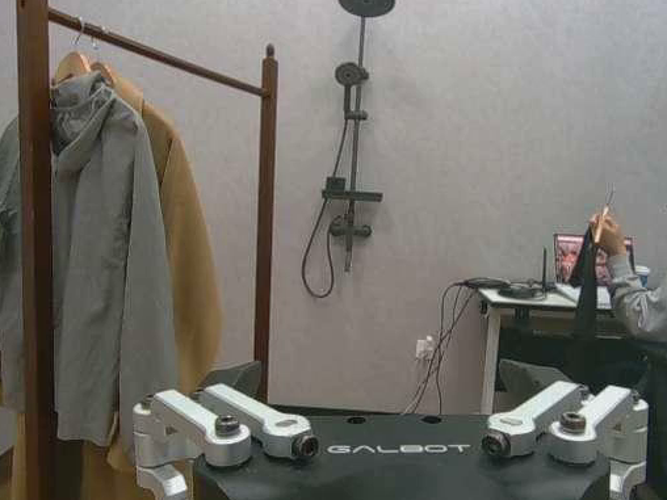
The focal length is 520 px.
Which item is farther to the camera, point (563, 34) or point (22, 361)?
point (563, 34)

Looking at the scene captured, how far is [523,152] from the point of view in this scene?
2360mm

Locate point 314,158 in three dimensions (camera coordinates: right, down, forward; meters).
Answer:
(-0.088, -0.430, 2.437)

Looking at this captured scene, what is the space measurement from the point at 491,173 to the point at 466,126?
0.247 metres

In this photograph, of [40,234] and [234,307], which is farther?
[234,307]

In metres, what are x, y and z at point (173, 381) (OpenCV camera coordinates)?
(-0.269, 0.222, 0.883)

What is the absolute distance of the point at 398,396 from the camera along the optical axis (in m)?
2.512

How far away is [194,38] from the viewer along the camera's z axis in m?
2.432

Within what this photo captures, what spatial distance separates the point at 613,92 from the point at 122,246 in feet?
7.419

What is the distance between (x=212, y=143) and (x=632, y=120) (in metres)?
1.950

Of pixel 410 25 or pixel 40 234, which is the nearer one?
pixel 40 234

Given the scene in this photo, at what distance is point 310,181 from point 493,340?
1.094 meters

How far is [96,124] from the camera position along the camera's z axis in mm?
930

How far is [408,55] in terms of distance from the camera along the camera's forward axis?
236.1 cm

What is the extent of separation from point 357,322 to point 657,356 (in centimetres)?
133.9

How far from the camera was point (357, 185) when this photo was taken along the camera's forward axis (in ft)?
7.984

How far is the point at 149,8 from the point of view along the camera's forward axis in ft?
7.993

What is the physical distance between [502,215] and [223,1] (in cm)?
162.6

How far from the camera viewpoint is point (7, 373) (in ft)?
3.428

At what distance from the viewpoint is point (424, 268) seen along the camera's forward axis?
8.017 feet

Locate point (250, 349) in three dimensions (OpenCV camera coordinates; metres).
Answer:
(-0.403, 0.486, 2.535)
